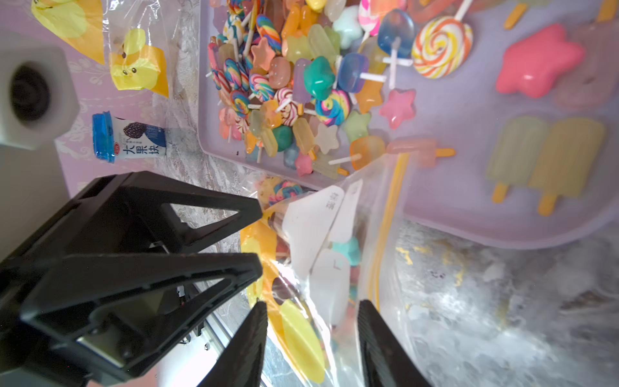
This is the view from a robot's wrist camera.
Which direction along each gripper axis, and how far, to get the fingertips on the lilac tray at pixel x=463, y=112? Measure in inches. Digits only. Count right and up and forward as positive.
3, 3, 2
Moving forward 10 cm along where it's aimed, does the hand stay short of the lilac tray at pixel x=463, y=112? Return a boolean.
false
